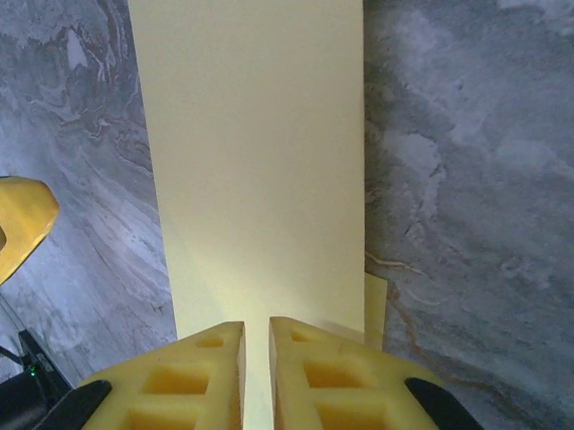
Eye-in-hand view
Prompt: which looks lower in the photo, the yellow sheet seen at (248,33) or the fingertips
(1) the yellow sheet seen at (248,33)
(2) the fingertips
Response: 2

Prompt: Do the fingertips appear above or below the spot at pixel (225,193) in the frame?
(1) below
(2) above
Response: 1

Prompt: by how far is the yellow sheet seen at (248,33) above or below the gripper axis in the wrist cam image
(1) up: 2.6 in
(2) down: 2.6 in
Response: 1

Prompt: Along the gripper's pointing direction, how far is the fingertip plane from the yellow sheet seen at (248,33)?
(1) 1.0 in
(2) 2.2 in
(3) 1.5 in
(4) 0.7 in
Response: 3

